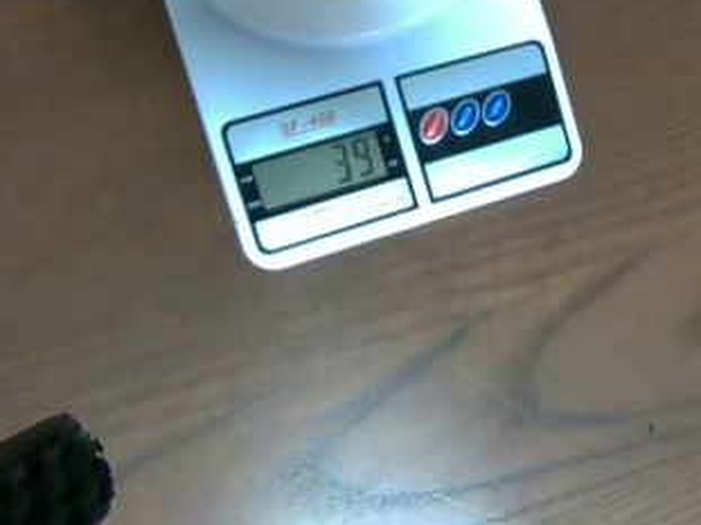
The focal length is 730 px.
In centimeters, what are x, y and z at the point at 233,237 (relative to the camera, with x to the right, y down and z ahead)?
(-4.8, -1.1, 32.0)

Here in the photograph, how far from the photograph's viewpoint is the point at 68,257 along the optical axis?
1.035ft

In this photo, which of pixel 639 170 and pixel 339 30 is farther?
pixel 639 170

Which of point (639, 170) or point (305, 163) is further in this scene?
point (639, 170)

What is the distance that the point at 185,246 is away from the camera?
318 mm

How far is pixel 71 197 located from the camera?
12.46 inches

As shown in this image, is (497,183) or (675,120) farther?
(675,120)

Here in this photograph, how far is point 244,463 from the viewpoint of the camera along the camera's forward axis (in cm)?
31.7

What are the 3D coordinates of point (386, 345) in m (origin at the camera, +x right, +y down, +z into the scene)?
(0.017, 0.036, 0.322)

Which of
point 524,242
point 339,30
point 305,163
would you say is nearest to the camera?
point 339,30

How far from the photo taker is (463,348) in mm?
324

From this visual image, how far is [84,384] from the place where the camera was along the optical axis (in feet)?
1.031

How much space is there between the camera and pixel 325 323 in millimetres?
320

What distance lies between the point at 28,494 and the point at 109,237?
0.778 feet

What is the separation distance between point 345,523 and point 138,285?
0.432 feet

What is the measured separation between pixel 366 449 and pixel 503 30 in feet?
0.622

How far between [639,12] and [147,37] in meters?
0.227

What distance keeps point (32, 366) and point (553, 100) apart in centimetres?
24.1

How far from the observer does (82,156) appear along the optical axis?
0.317 metres

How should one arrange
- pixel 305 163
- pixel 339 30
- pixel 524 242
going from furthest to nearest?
pixel 524 242
pixel 305 163
pixel 339 30

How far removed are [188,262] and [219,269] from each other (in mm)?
13

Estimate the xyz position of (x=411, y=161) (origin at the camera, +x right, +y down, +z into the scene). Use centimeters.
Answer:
(2.6, -4.3, 30.7)

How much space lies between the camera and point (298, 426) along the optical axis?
31.9 centimetres
